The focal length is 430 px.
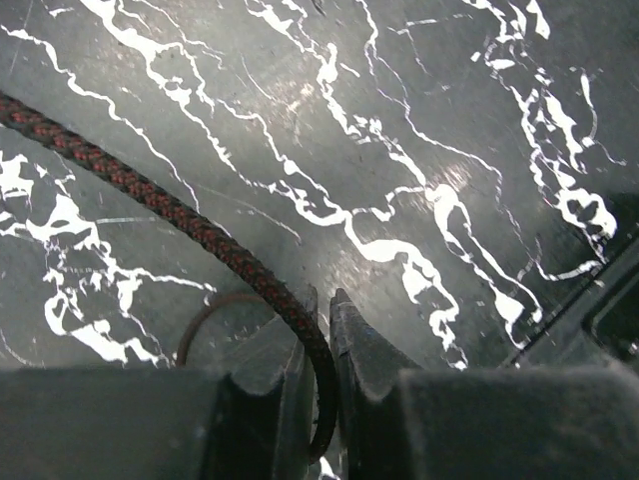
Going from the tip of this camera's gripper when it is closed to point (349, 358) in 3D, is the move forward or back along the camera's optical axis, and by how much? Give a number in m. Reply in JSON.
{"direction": "back", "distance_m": 0.064}

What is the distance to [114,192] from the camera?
233 mm

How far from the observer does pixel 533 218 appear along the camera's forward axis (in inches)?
10.16

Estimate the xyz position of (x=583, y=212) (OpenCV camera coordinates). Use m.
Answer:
(0.163, -0.017, 0.261)

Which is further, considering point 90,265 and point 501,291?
point 501,291

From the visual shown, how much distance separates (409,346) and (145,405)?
23.9cm

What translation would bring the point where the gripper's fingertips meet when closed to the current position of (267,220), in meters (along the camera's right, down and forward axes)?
(-0.030, -0.030, 0.093)

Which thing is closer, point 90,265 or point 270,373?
point 270,373

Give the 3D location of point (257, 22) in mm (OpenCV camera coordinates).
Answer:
(-34, -118, 235)

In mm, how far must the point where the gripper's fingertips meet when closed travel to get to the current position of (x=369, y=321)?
111

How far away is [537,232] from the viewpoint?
25.9cm

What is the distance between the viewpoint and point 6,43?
0.224 metres

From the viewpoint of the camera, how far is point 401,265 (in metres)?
0.252

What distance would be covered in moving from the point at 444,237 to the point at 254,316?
120mm

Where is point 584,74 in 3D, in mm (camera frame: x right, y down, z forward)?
(160, -100, 255)

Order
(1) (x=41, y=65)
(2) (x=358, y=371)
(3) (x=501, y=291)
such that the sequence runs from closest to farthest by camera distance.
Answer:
1. (2) (x=358, y=371)
2. (1) (x=41, y=65)
3. (3) (x=501, y=291)

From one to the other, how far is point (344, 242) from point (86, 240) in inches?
5.55

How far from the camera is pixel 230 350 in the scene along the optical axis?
0.806 ft

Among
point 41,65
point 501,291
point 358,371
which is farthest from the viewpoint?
point 501,291

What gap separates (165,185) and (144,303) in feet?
0.216

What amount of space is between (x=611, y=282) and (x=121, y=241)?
293mm

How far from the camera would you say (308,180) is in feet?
0.799

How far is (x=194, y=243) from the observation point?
0.240 metres

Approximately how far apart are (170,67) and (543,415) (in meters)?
0.246

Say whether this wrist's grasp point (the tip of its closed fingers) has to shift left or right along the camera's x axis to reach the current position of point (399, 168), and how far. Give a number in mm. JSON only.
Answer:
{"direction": "right", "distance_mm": 45}

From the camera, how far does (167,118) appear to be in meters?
0.234
